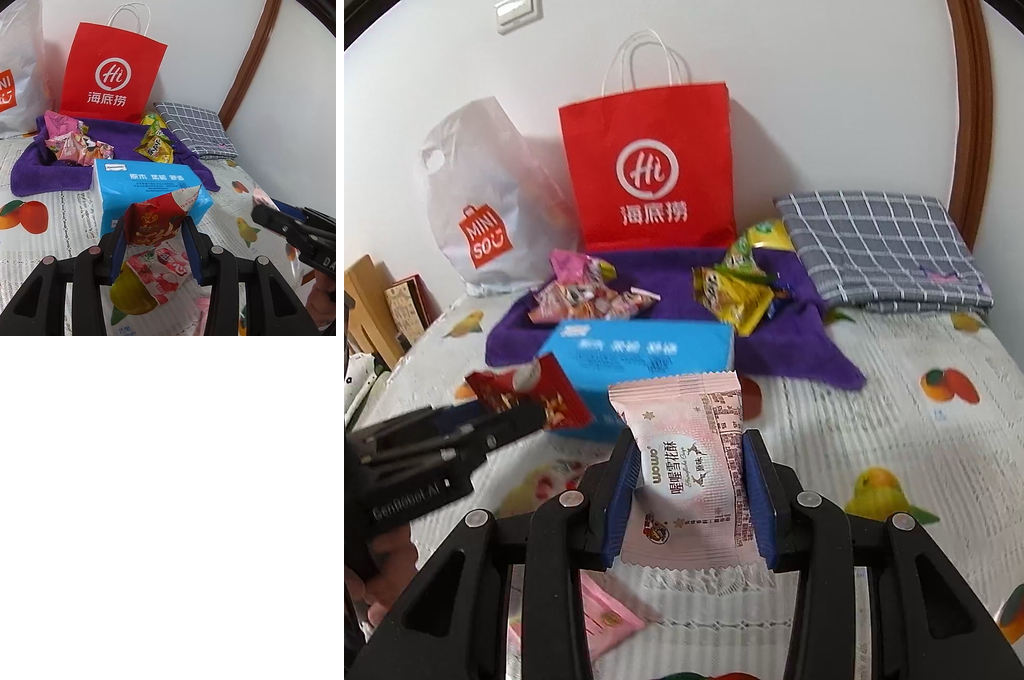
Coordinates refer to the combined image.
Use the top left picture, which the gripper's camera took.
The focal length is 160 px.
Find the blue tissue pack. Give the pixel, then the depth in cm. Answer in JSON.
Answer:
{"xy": [147, 188], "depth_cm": 17.8}

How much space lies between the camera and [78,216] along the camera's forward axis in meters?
0.17

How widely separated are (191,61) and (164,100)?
0.626 ft

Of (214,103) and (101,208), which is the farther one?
(214,103)

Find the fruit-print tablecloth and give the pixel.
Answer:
[15,232]

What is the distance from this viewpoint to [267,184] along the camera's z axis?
0.61 metres

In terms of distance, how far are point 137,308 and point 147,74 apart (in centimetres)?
44.5

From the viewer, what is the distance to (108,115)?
0.37 meters

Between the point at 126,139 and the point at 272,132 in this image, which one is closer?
the point at 126,139

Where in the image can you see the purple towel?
(112, 142)

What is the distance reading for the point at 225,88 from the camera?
65.9 centimetres

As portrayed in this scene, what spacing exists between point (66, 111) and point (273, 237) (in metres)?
0.57

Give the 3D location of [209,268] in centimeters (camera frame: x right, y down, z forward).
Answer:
(2.3, 5.1, 6.7)

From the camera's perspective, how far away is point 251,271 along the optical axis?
0.06 meters

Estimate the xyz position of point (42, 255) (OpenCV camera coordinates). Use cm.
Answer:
(-13.1, 9.0, 10.9)

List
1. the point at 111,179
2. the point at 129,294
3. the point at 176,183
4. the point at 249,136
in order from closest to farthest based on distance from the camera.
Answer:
the point at 129,294 < the point at 111,179 < the point at 176,183 < the point at 249,136

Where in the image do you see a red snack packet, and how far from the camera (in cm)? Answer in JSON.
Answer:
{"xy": [158, 222], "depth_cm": 9.7}

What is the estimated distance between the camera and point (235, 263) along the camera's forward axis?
0.06 m

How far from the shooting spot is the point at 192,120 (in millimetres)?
567

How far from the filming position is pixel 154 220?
95 millimetres

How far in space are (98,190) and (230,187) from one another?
345 mm

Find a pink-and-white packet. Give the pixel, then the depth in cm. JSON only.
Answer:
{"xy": [160, 274], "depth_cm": 13.6}
